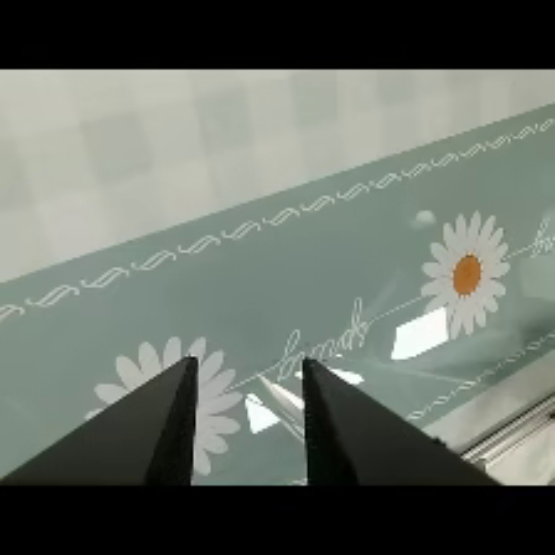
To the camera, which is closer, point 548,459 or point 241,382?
point 241,382

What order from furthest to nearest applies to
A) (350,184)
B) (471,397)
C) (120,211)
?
(471,397)
(350,184)
(120,211)

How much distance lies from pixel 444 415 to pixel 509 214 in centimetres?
20.5

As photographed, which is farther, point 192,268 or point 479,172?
point 479,172

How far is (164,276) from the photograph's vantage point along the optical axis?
40.5 cm

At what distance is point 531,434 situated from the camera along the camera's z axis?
64.8cm

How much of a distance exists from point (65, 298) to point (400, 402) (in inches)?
12.60

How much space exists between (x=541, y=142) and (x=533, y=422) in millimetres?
297

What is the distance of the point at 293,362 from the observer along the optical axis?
0.475m

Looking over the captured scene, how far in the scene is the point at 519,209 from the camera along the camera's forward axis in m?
0.582

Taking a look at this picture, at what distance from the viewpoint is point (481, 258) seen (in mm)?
567

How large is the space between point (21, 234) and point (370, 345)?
0.298 metres

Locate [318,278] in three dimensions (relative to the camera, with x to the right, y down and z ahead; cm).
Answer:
(4.7, -0.7, 47.2)

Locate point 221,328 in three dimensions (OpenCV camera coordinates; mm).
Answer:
(-27, 30, 436)

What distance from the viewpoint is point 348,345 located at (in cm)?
50.1

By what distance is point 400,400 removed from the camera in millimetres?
546

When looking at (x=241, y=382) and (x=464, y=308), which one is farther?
(x=464, y=308)

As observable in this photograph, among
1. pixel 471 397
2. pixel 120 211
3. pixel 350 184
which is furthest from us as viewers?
pixel 471 397

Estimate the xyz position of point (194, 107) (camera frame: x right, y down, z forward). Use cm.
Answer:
(-4.2, -11.9, 39.4)

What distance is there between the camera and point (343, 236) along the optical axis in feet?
1.567

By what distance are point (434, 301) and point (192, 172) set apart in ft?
0.876

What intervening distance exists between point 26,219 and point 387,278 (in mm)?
296

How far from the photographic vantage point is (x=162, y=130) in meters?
0.385
